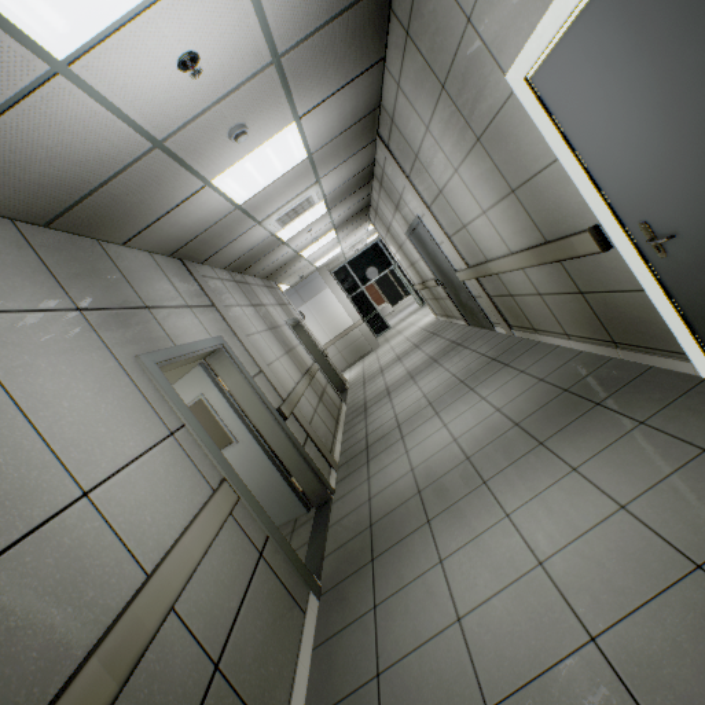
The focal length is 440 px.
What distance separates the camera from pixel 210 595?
7.88ft

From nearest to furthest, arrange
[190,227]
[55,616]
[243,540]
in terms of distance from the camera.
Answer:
1. [55,616]
2. [243,540]
3. [190,227]

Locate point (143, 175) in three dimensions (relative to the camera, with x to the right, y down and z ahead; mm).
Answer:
(-1541, -1327, 3248)

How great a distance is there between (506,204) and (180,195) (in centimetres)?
285

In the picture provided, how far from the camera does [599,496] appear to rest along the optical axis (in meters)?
2.37

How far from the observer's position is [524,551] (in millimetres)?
2395

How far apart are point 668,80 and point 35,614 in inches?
119

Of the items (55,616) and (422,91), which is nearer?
(55,616)

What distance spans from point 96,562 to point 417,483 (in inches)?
103

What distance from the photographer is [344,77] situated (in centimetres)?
373

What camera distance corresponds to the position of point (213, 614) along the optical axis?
234cm

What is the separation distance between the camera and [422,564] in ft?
9.48

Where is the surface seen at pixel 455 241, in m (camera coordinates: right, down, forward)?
(1.37, -1.49, 5.68)

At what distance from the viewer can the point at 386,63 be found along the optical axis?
3.96 meters

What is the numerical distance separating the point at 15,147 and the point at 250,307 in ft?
16.1

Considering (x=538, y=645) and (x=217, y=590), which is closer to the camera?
(x=538, y=645)

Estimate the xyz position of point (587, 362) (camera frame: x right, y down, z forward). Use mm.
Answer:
(2102, 73, 3850)

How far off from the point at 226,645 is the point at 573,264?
3.27 metres

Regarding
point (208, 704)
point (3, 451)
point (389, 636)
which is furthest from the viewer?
point (389, 636)

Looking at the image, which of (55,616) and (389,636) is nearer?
(55,616)

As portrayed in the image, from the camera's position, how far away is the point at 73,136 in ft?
8.12

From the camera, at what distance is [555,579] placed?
2110mm

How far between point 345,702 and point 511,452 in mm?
1902
